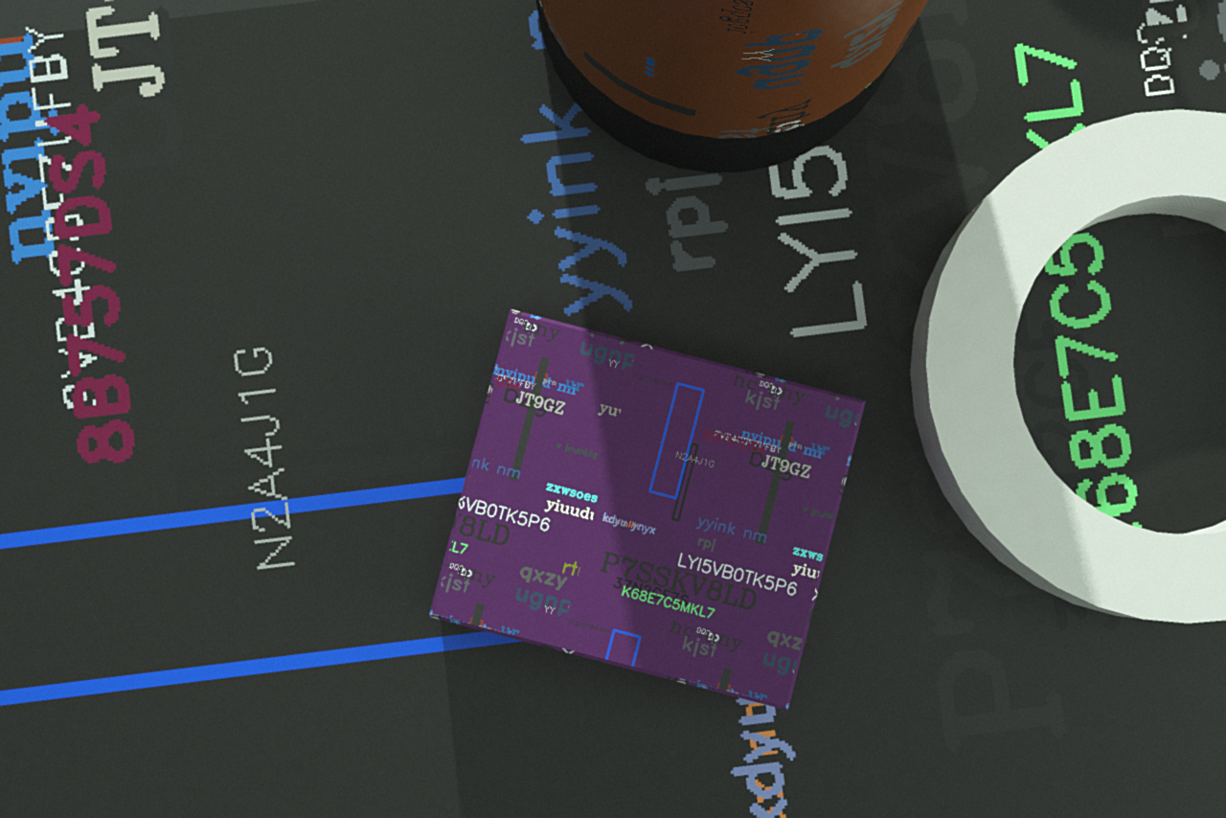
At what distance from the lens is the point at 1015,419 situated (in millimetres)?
445

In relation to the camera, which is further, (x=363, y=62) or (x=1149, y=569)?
(x=363, y=62)

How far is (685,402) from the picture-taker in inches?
17.39

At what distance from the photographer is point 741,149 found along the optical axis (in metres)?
0.447

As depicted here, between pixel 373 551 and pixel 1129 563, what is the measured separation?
17.2cm

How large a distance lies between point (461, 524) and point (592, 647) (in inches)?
1.55

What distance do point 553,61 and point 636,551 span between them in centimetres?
11.8

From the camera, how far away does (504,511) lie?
44.0cm

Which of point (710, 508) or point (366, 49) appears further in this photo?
point (366, 49)

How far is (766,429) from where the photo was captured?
1.447 feet

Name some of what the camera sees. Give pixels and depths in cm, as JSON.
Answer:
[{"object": "box", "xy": [647, 510], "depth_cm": 44.0}]

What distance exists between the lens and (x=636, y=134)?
45.5cm

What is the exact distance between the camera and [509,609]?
43.8cm

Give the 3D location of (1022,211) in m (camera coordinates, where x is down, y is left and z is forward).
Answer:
(-0.044, -0.092, 0.449)

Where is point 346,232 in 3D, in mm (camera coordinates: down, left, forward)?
(-42, 63, 473)

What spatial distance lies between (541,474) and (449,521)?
0.123 feet

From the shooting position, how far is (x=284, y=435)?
470 mm
